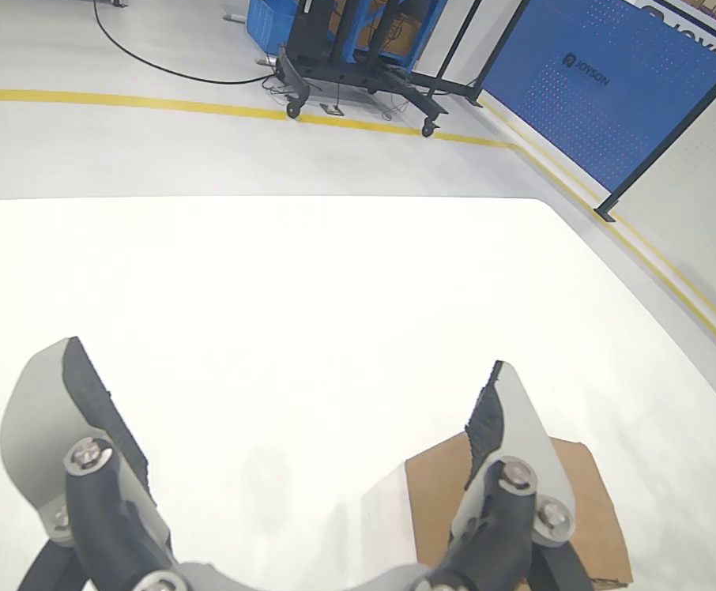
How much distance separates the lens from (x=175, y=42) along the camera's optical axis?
2.270 metres

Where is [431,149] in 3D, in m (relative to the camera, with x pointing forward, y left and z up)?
(2.588, -0.453, 0.912)

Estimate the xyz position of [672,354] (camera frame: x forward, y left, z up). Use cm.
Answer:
(57.5, -45.1, -8.4)

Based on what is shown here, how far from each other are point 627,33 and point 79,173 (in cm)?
333.2

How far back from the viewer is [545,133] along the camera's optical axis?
3.276 m

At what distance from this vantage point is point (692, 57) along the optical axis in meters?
2.458

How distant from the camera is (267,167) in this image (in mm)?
1707

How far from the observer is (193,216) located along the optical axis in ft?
1.084

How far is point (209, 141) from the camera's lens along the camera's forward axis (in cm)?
166.6

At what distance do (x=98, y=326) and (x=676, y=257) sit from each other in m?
3.312

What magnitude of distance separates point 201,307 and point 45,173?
1354mm

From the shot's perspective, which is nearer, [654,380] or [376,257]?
[376,257]

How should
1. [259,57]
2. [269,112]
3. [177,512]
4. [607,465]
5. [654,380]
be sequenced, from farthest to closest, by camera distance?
[259,57] > [269,112] > [654,380] > [607,465] > [177,512]

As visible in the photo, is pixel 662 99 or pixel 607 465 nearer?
pixel 607 465

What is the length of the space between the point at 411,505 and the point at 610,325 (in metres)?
0.439

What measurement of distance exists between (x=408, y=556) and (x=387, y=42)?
3328 millimetres

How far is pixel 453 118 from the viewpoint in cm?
322.2

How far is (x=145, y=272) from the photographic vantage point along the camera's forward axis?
271mm

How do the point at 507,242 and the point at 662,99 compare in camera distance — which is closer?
the point at 507,242

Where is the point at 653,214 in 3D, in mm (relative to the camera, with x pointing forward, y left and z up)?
(2744, -1944, 527)

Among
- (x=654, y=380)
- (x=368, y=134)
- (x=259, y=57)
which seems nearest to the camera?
(x=654, y=380)

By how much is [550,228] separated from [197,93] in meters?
1.908

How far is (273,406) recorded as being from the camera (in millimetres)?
248
